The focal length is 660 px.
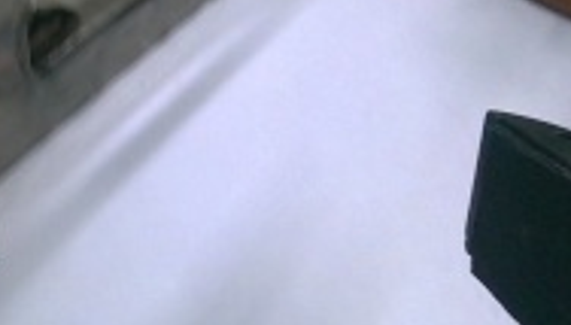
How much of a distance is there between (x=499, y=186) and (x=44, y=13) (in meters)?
0.128

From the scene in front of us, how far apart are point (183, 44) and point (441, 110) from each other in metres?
0.099

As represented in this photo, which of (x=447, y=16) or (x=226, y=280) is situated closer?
(x=226, y=280)

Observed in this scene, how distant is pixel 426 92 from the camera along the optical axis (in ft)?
0.858

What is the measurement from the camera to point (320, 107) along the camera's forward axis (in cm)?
24.4

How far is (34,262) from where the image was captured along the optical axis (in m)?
0.181

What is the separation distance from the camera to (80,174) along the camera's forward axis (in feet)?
0.662

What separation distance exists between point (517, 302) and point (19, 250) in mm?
138

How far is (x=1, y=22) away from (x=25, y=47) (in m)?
0.015

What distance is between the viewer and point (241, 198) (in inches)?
8.35

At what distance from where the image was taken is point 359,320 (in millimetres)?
198

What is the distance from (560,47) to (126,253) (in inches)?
8.16

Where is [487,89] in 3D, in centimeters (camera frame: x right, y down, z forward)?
(7.6, -2.9, 27.0)

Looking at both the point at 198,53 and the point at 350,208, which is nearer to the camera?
the point at 350,208

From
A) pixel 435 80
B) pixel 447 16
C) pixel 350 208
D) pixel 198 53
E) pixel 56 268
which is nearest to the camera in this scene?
pixel 56 268

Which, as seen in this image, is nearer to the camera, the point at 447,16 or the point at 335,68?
the point at 335,68

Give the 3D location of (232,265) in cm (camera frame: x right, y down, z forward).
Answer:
(-1.6, 3.0, 19.7)

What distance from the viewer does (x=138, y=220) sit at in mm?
198

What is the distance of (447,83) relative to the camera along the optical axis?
0.268m

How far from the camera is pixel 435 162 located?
0.790 ft

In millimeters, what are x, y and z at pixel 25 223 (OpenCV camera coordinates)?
(-77, 18, 187)

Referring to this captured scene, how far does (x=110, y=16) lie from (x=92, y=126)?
0.123 feet

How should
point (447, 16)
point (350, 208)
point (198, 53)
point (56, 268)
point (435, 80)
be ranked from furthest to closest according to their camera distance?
point (447, 16)
point (435, 80)
point (198, 53)
point (350, 208)
point (56, 268)
